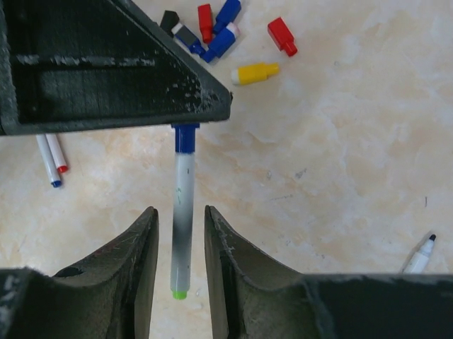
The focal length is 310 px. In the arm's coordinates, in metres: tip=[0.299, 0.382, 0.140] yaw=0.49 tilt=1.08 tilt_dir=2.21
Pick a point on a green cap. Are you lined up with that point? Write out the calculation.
Green cap: pixel (180, 296)
Where the gripper would land, going straight down: (181, 213)
Gap right in the image ≈ -0.001 m
Gap up in the image ≈ -0.039 m
Image right, in the arm's axes = (cos(yaw), sin(yaw)) = (cos(0.49), sin(0.49)) = (0.882, 0.471)
Image up, in the arm's axes = (-sin(yaw), cos(yaw)) = (-0.471, 0.882)
Move = gap right × image right + gap up × image up = -0.001 × (0.882, 0.471) + (-0.039) × (-0.471, 0.882) = (0.017, -0.035) m
Target = tip + move = (0.299, 0.382) + (0.017, -0.035) = (0.316, 0.347) m
Length of the move = √(0.017² + (-0.035)²) = 0.039 m
Lined up (within 0.02 m)? 0.039 ≥ 0.02, so no
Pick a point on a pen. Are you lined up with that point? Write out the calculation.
Pen: pixel (184, 130)
Where the gripper would land, going straight down: (181, 213)
Gap right in the image ≈ 0.008 m
Gap up in the image ≈ 0.033 m
Image right, in the arm's axes = (cos(yaw), sin(yaw)) = (cos(0.49), sin(0.49)) = (0.882, 0.471)
Image up, in the arm's axes = (-sin(yaw), cos(yaw)) = (-0.471, 0.882)
Move = gap right × image right + gap up × image up = 0.008 × (0.882, 0.471) + 0.033 × (-0.471, 0.882) = (-0.008, 0.033) m
Target = tip + move = (0.299, 0.382) + (-0.008, 0.033) = (0.291, 0.415) m
Length of the move = √((-0.008)² + 0.033²) = 0.034 m
Lined up (within 0.02 m)? 0.034 ≥ 0.02, so no
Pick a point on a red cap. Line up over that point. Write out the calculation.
Red cap: pixel (280, 33)
Where the gripper would land, going straight down: (181, 213)
Gap right in the image ≈ 0.057 m
Gap up in the image ≈ 0.158 m
Image right, in the arm's axes = (cos(yaw), sin(yaw)) = (cos(0.49), sin(0.49)) = (0.882, 0.471)
Image up, in the arm's axes = (-sin(yaw), cos(yaw)) = (-0.471, 0.882)
Move = gap right × image right + gap up × image up = 0.057 × (0.882, 0.471) + 0.158 × (-0.471, 0.882) = (-0.024, 0.166) m
Target = tip + move = (0.299, 0.382) + (-0.024, 0.166) = (0.275, 0.548) m
Length of the move = √((-0.024)² + 0.166²) = 0.168 m
Already lined up (within 0.02 m)? 0.168 ≥ 0.02, so no
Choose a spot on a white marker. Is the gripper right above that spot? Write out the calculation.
White marker: pixel (415, 266)
Where the gripper would land, going straight down: (181, 213)
Gap right in the image ≈ 0.144 m
Gap up in the image ≈ -0.034 m
Image right, in the arm's axes = (cos(yaw), sin(yaw)) = (cos(0.49), sin(0.49)) = (0.882, 0.471)
Image up, in the arm's axes = (-sin(yaw), cos(yaw)) = (-0.471, 0.882)
Move = gap right × image right + gap up × image up = 0.144 × (0.882, 0.471) + (-0.034) × (-0.471, 0.882) = (0.143, 0.038) m
Target = tip + move = (0.299, 0.382) + (0.143, 0.038) = (0.442, 0.420) m
Length of the move = √(0.143² + 0.038²) = 0.148 m
Lined up (within 0.02 m)? 0.148 ≥ 0.02, so no
